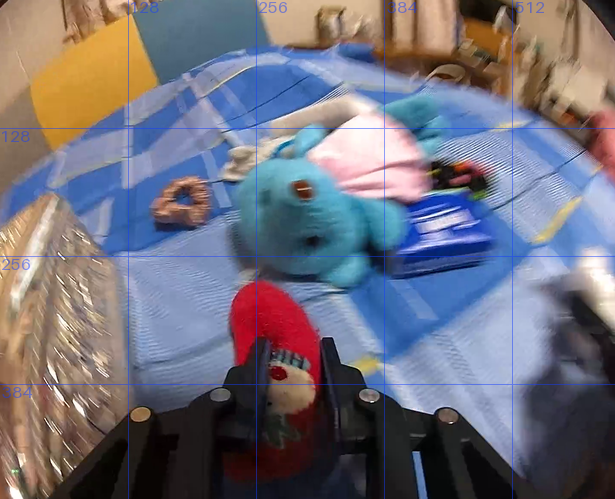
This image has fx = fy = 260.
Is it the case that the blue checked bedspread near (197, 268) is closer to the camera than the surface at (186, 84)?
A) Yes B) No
A)

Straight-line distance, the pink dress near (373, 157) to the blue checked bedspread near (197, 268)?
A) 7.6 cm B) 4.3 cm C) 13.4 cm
C)

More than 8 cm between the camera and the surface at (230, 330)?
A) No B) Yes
B)

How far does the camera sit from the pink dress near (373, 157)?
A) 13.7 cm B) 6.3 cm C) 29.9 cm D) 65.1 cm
A)

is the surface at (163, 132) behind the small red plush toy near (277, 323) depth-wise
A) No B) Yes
B)

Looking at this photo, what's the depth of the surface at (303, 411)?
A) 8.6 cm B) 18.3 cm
A)

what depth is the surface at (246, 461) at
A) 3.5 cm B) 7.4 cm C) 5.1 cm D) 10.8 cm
B)

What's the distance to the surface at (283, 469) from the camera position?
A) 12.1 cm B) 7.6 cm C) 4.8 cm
B)

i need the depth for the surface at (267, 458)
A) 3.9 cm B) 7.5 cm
B)

